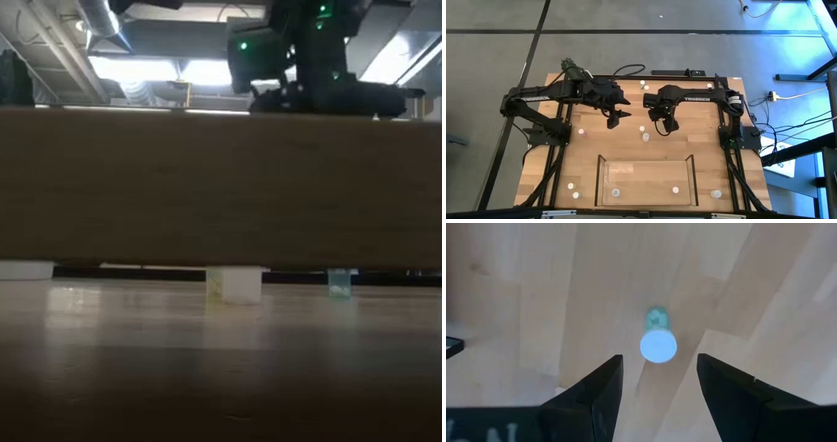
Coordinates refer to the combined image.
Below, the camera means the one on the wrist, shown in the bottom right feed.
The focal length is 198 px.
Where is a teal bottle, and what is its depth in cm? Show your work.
Position in the image: (659, 344)
Opposite edges: (643, 334), (673, 334)
Span in the image = 673 - 643 = 30 px
Real span: about 2.1 cm
Depth = focal length * real span / span in the image = 198 * 2.1 / 30 = 13.9 cm
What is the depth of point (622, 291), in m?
0.189
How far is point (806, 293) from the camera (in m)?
0.182
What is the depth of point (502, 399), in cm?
25.4
